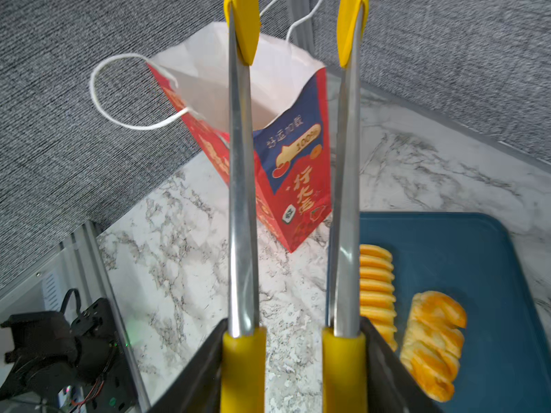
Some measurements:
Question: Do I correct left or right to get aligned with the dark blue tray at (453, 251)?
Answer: right

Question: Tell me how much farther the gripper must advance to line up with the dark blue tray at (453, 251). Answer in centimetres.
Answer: 22.8 cm

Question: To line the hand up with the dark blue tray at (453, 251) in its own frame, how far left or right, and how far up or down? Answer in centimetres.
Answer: right by 24.5 cm, down by 13.9 cm

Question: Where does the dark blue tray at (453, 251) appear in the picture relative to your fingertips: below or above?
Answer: above

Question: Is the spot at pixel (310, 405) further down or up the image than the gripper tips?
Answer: down

